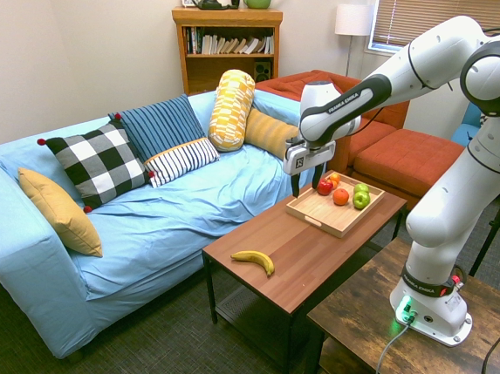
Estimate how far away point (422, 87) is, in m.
0.719
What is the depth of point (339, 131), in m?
0.875
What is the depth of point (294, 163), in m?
1.004
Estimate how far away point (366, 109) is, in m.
0.763
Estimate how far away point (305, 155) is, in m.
1.028
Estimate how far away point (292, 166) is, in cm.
100.3
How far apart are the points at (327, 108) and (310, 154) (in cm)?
23.9
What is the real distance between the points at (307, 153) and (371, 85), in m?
0.327
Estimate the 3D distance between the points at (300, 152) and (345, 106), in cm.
24.1
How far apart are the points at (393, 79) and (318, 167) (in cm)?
42.5
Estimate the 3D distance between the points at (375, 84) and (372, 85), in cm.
0.7
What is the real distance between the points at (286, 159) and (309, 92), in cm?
19.4
